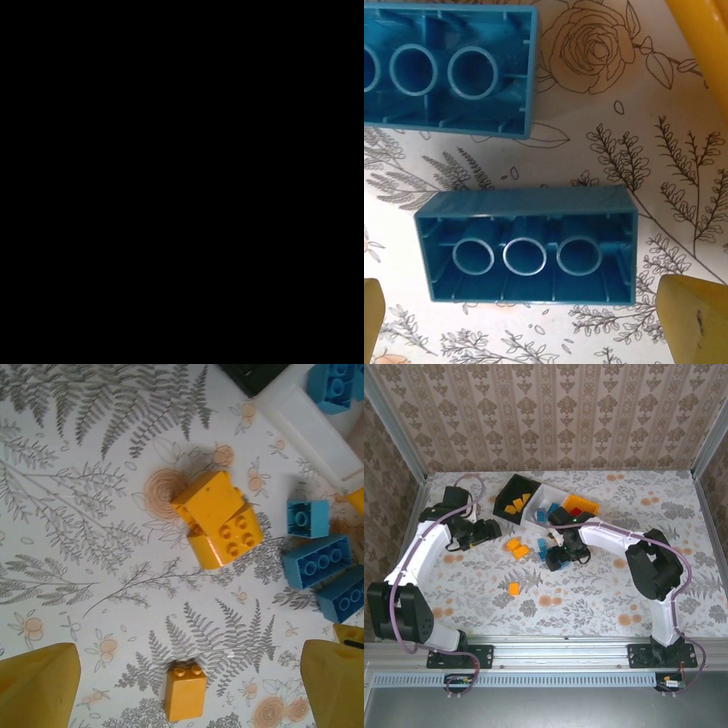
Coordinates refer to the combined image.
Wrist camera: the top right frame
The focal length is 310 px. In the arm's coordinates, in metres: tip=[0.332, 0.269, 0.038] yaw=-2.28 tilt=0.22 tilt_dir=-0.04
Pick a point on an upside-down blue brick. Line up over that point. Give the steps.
Upside-down blue brick: pixel (525, 246)
Where the gripper would land: (520, 288)
Offset right in the picture: about 0.001 m
Offset up in the picture: about 0.013 m
Picture right, in the arm's axes = (cos(yaw), sin(yaw)) = (cos(-2.28), sin(-2.28)) = (-0.651, -0.759)
Picture up, in the arm's axes = (-sin(yaw), cos(yaw)) = (0.759, -0.651)
Move = offset right * picture right + offset up * picture up = 0.001 * (-0.651, -0.759) + 0.013 * (0.759, -0.651) = (0.009, -0.009) m
Goal = tip + move = (0.332, 0.269) + (0.009, -0.009) = (0.341, 0.260) m
Length of the move = sqrt(0.009^2 + (-0.009)^2) = 0.013 m
Lined up already (within 0.02 m)? 0.013 < 0.02, so yes
